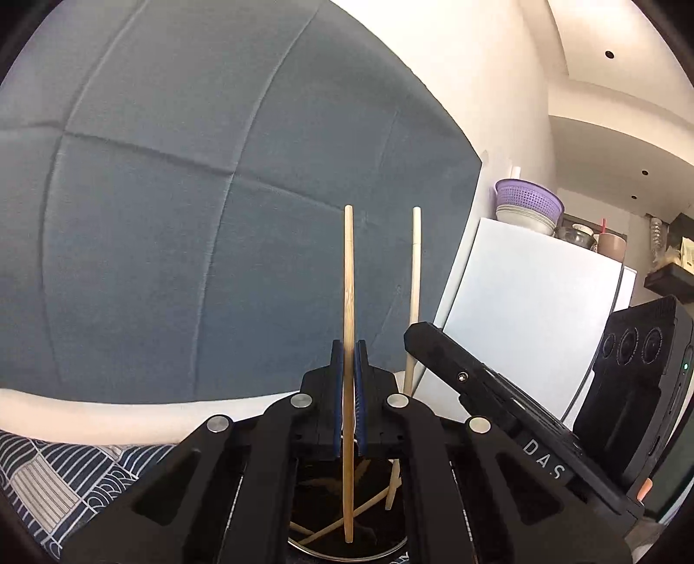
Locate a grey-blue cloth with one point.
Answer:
(194, 217)

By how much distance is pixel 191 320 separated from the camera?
0.894ft

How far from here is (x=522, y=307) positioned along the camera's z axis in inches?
23.64

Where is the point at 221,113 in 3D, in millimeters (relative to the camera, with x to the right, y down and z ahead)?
(-130, -177, 217)

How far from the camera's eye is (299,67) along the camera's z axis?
24.6 centimetres

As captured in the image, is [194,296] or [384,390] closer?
[384,390]

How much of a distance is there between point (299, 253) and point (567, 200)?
3.221 m

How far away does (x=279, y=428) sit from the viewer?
65 mm

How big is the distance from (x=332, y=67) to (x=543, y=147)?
1.643 m

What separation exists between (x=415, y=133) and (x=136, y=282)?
1.574ft

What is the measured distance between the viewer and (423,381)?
769 millimetres

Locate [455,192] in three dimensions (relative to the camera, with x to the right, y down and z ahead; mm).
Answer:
(258, -211, 569)

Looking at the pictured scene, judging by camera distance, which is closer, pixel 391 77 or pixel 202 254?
pixel 202 254

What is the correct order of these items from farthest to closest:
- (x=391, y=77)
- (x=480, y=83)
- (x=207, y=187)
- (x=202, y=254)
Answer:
(x=480, y=83), (x=391, y=77), (x=202, y=254), (x=207, y=187)

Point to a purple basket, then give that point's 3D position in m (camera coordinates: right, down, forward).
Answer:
(527, 201), at (0.505, -0.226, 0.592)

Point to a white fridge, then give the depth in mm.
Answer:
(521, 313), 600 mm

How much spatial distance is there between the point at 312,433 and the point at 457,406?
0.765 meters

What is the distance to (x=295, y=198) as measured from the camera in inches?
12.34

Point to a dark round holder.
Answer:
(329, 512)

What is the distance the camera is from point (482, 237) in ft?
2.305

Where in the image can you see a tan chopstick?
(348, 304)

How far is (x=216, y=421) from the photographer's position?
2.57 inches

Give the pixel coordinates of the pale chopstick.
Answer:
(414, 282)
